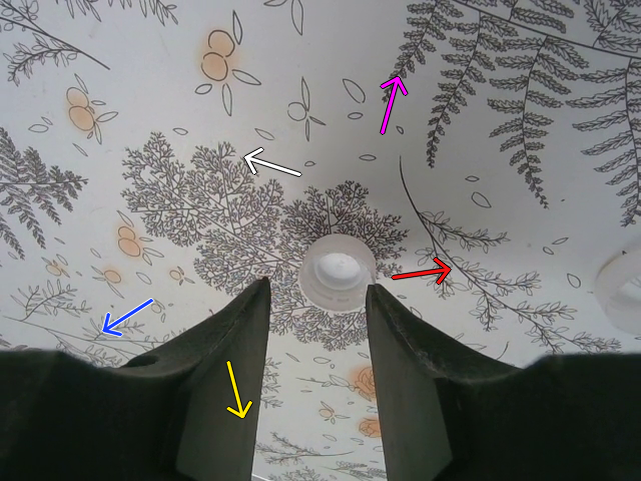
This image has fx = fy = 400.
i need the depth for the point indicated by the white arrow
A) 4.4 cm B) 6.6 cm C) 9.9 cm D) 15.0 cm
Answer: D)
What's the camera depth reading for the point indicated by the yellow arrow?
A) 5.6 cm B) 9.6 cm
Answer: B)
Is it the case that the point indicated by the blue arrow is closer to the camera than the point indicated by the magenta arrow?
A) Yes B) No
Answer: B)
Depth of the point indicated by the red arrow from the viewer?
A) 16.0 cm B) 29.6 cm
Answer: A)
